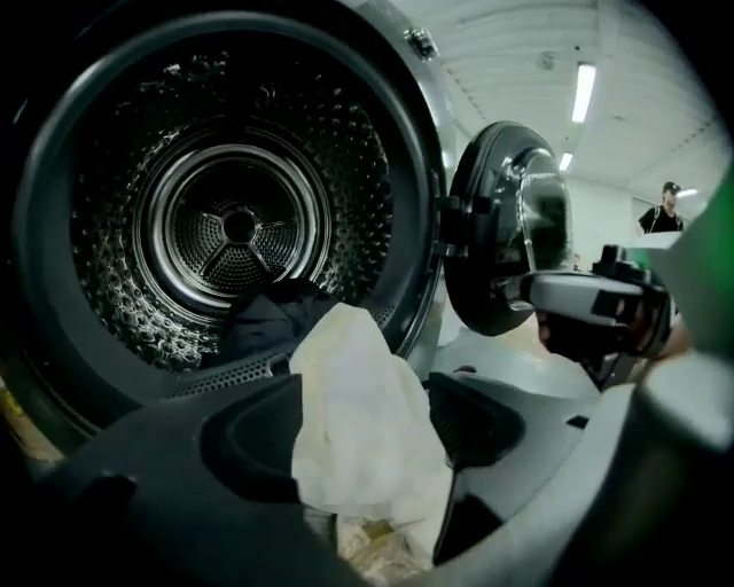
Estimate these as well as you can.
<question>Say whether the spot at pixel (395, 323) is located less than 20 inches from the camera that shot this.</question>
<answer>Yes</answer>
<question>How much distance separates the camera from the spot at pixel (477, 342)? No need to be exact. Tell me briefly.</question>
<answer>Depth: 25 inches.</answer>
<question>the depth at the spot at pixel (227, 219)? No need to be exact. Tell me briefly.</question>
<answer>15 inches or so.</answer>
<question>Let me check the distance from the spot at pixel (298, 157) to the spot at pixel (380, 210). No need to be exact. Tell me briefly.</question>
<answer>Close to 13 inches.</answer>
